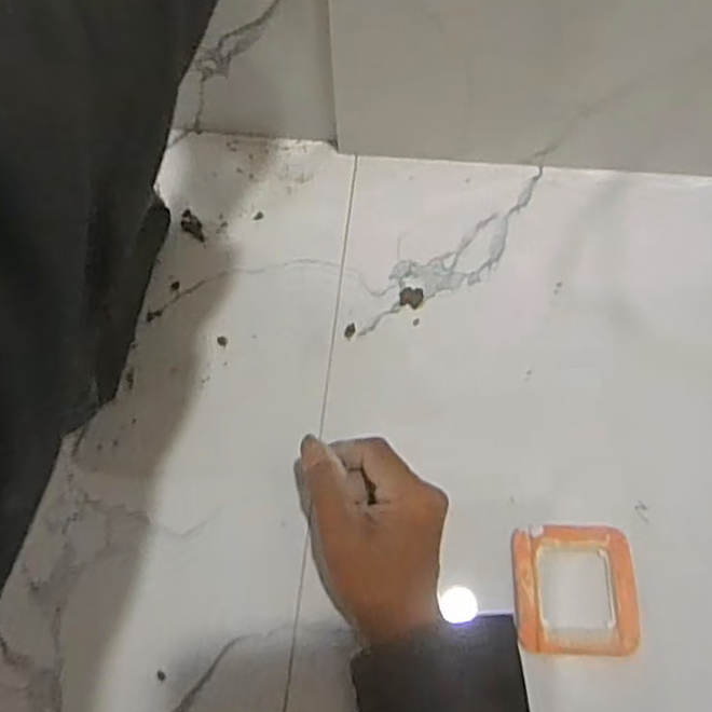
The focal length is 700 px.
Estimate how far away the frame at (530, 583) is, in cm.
47.3
